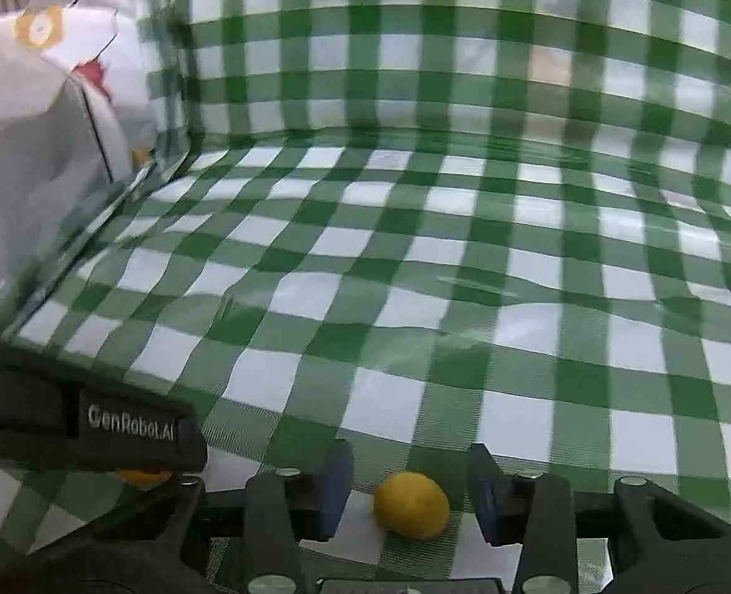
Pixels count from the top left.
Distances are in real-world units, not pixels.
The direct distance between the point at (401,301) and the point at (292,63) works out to 26.3 cm.
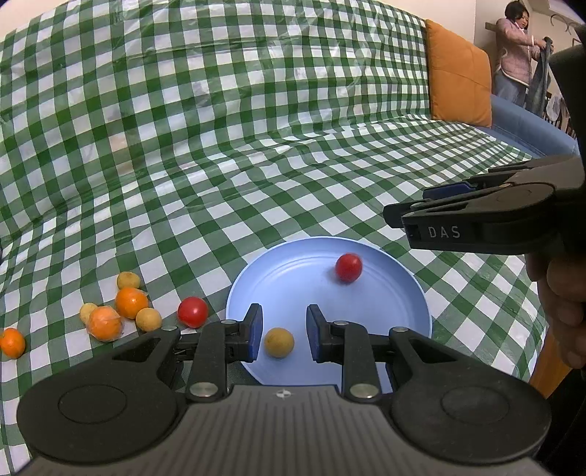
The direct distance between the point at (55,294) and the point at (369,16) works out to 101.5 cm.
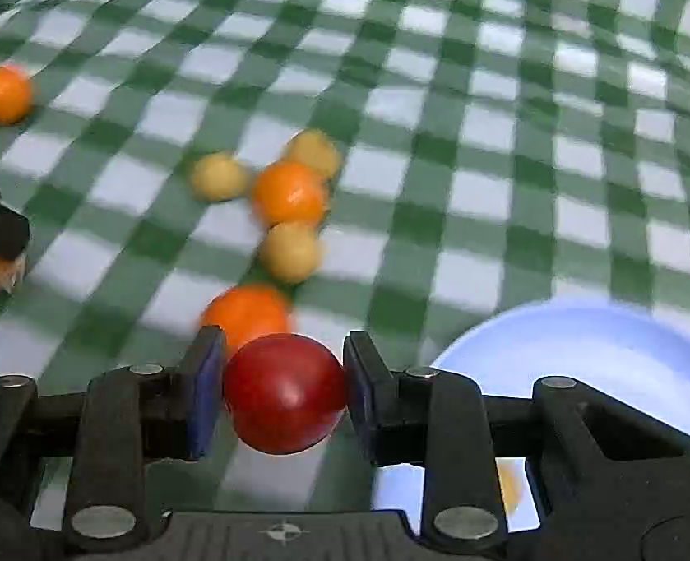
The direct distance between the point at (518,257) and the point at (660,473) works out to 25.9 cm.
